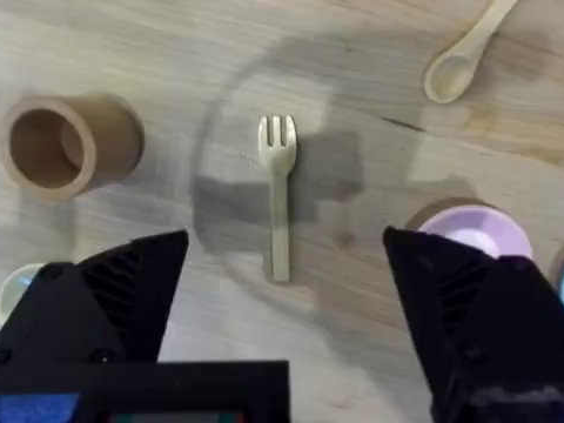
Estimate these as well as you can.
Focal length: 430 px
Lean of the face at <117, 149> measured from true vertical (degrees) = 1°
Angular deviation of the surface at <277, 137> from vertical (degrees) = 86°
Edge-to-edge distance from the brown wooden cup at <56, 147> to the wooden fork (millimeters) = 78 millimetres
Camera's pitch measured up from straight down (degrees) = 15°
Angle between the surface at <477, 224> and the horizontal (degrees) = 19°
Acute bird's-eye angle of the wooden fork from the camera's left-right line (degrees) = 89°
